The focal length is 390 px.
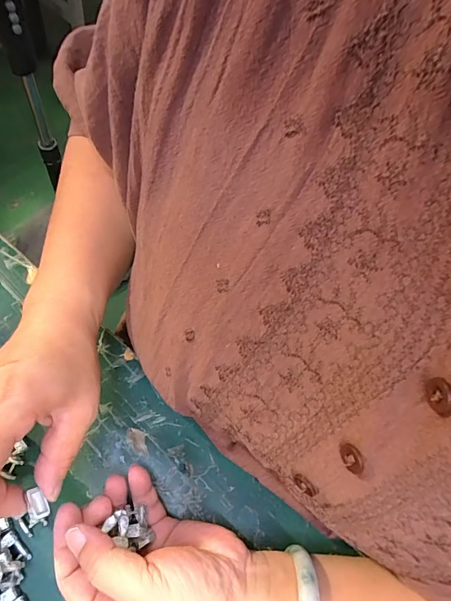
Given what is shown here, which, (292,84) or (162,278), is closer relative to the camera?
(292,84)

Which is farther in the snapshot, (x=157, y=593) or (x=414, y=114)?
(x=157, y=593)

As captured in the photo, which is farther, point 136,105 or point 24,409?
point 136,105

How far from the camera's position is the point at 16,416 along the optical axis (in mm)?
170

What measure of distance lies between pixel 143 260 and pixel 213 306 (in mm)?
63

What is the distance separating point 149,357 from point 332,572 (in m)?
0.162

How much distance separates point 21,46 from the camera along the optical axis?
0.673 m

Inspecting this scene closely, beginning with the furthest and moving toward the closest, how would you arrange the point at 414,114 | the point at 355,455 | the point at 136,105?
the point at 136,105 → the point at 355,455 → the point at 414,114

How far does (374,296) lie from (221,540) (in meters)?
0.162

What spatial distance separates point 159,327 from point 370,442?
0.118 m

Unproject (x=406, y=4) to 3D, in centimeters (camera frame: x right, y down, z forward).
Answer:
(5.3, -9.0, 14.2)

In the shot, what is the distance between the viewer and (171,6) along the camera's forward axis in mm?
168

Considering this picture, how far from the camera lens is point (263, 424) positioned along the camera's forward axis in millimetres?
197

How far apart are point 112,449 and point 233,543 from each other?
10.7 cm

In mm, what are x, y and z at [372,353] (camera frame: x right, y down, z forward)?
(55, 23, 162)

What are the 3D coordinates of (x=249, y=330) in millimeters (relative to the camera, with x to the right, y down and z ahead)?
(9, 16, 185)

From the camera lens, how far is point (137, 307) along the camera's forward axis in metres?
0.246

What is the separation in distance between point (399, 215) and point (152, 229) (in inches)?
4.57

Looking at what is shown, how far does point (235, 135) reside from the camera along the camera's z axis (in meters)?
0.171

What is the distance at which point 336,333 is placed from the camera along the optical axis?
0.559 ft

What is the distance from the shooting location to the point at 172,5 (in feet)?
0.550

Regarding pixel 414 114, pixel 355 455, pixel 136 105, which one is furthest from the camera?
pixel 136 105

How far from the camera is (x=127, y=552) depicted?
18.2 cm
